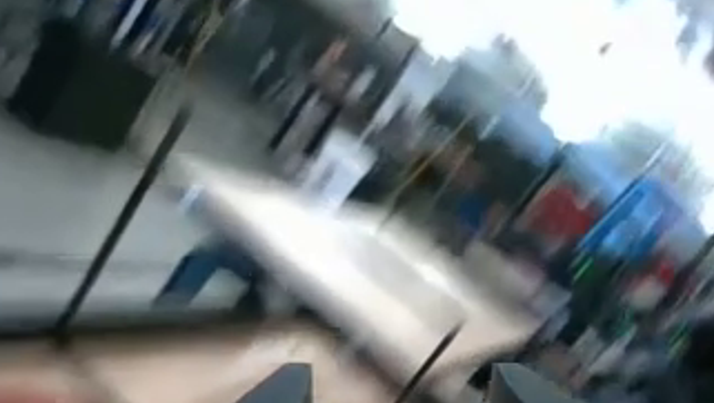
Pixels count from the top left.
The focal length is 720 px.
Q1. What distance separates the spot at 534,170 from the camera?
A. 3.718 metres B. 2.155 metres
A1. A

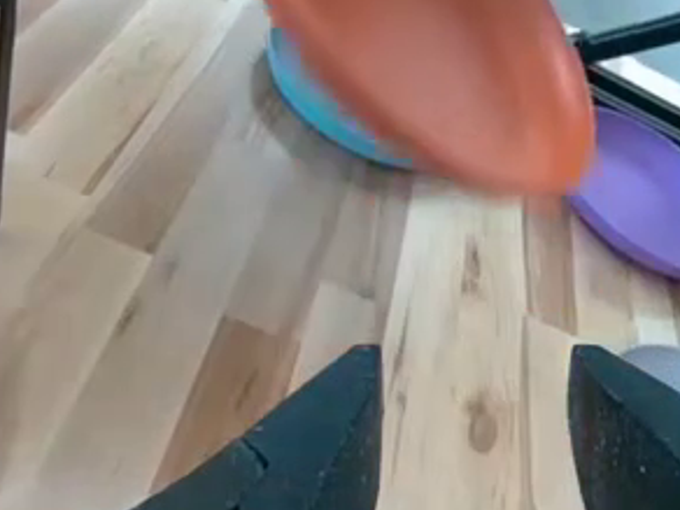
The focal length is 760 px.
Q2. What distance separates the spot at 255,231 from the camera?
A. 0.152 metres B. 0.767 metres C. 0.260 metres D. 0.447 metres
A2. D

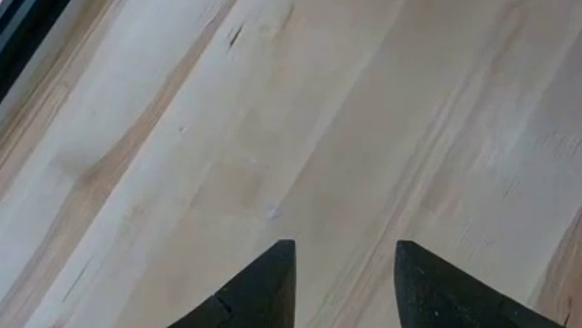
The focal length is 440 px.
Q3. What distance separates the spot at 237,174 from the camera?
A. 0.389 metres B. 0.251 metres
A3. B

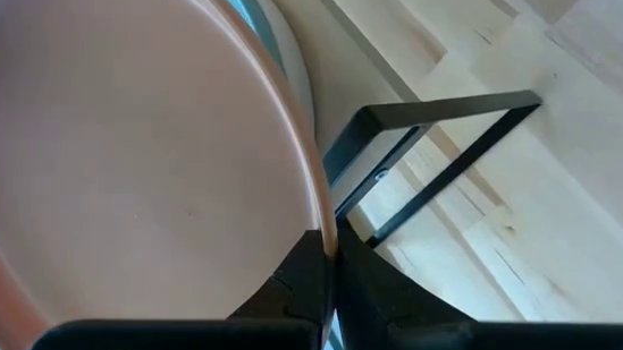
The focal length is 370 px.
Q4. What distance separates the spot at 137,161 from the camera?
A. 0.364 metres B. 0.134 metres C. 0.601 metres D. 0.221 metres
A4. B

